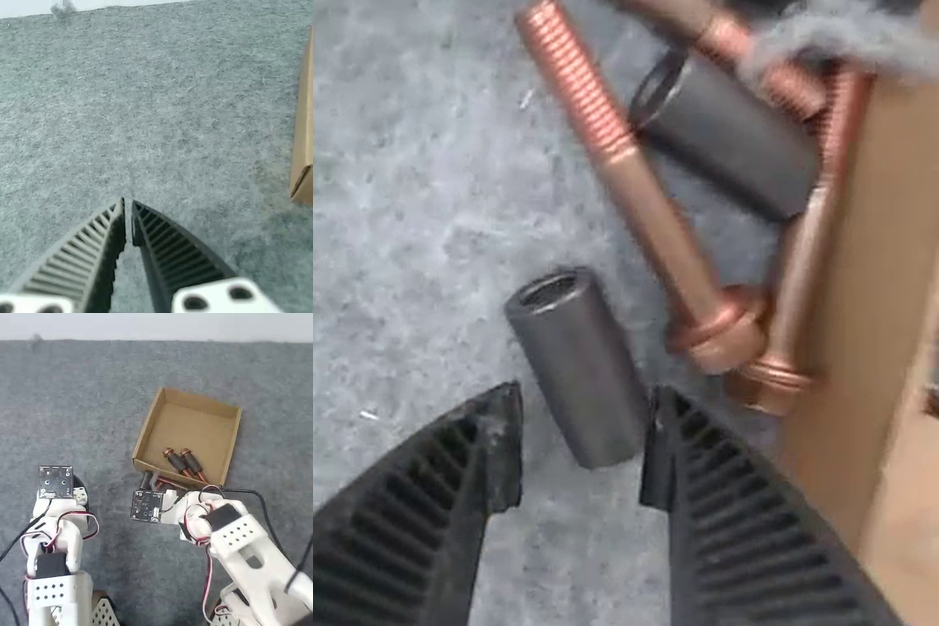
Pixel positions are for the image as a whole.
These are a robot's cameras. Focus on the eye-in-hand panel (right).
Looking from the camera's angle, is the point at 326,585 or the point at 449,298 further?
the point at 449,298

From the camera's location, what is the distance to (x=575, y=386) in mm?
148

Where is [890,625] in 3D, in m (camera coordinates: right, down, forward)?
(0.027, 0.032, 0.086)

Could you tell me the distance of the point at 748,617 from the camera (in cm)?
8.6

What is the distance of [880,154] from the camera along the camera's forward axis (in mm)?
154

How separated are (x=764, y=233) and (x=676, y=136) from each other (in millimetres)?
34

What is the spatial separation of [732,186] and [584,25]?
0.041 m

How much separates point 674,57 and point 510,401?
70 mm

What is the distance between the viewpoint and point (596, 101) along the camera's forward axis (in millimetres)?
142

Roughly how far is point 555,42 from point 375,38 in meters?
0.031

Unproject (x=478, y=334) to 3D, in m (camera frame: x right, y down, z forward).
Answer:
(-0.028, 0.004, 0.151)

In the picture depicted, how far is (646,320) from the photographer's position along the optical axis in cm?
16.2

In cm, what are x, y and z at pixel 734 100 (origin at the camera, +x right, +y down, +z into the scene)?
(2.0, -3.9, 14.5)

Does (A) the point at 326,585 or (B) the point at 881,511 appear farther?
(B) the point at 881,511

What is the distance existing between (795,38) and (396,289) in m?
0.086

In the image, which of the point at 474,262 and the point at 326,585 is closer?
the point at 326,585

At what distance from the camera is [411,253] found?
14.4 centimetres

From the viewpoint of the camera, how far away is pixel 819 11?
14.4 cm

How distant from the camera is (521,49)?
14.3 centimetres

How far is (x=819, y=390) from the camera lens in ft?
0.541

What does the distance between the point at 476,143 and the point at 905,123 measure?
79mm
